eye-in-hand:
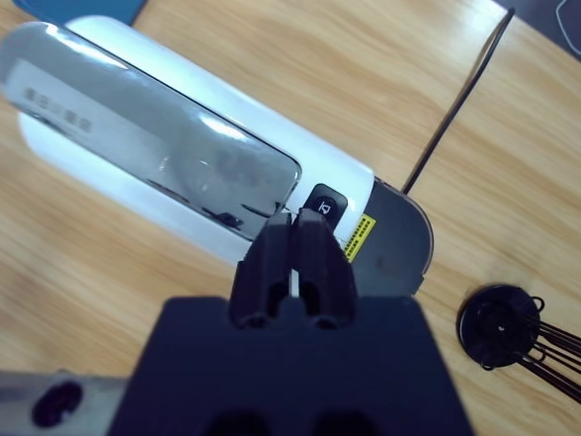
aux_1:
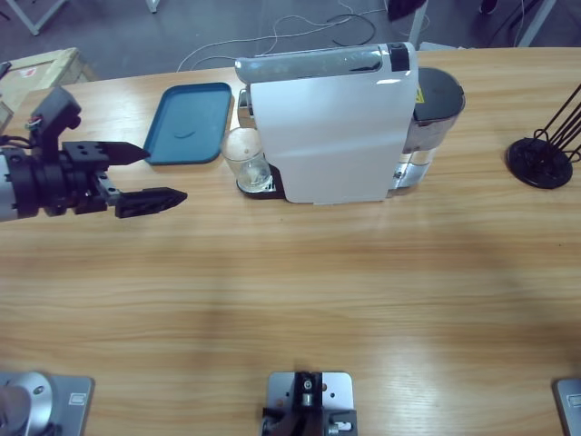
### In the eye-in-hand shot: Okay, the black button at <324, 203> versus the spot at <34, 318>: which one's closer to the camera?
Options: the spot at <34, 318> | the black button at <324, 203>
the black button at <324, 203>

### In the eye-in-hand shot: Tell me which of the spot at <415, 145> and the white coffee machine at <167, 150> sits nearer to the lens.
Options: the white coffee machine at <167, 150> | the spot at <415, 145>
the white coffee machine at <167, 150>

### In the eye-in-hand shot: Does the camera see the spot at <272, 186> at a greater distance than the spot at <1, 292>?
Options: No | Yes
No

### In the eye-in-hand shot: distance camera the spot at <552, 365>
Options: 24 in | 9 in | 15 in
15 in

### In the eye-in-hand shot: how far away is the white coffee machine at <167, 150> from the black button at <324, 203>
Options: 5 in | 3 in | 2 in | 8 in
3 in

